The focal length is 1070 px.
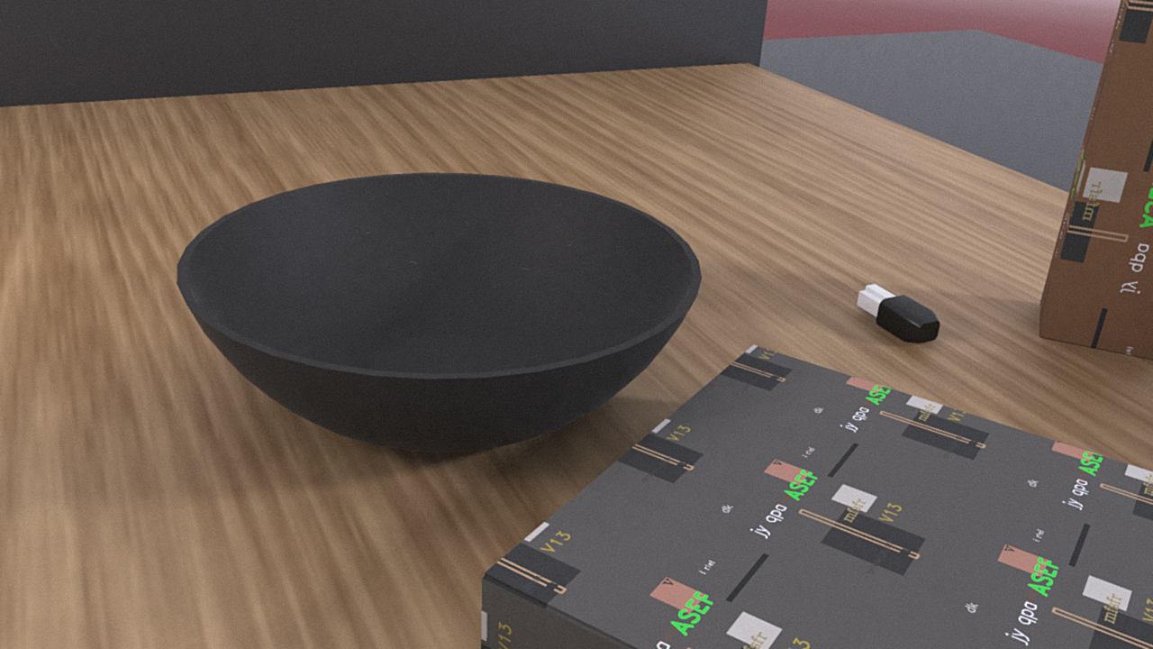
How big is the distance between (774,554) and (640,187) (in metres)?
0.360

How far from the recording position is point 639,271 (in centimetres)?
40.7

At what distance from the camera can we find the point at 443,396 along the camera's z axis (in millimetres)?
296

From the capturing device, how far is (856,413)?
0.343 meters

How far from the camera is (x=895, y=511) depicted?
29.5 cm

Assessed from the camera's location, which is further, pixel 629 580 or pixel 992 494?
pixel 992 494

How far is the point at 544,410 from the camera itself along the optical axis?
1.034 feet

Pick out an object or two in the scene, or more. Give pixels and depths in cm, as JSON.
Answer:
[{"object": "plug", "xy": [900, 315], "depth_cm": 44.5}]

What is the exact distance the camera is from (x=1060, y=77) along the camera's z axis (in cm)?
499.4

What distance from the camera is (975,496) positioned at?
0.304m

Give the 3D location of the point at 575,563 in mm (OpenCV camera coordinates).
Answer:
(0, 60, 268)

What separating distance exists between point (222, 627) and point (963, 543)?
0.642 ft

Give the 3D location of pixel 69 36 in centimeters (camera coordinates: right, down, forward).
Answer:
(-32.6, -18.5, 68.8)

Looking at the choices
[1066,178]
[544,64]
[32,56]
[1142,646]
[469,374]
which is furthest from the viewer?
[1066,178]

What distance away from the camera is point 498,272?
1.445 ft

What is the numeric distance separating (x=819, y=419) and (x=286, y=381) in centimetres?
16.3

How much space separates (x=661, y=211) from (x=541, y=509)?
0.913 feet
